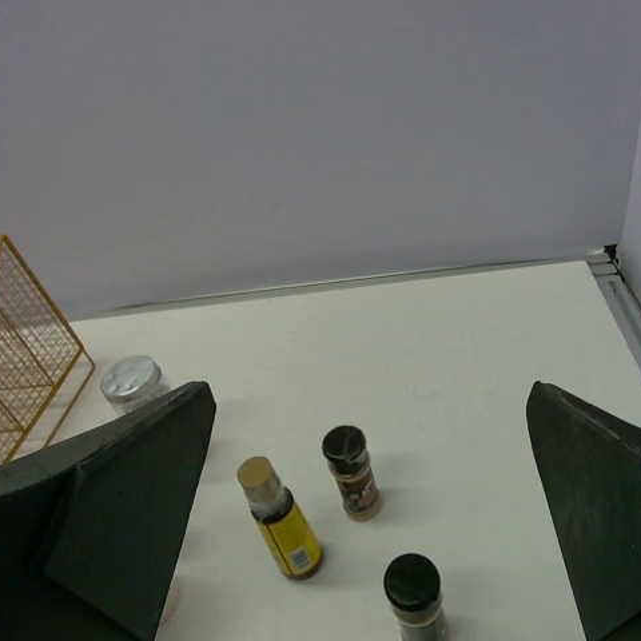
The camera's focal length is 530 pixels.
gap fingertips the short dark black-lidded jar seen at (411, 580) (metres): 0.28
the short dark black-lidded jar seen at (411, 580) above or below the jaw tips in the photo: below
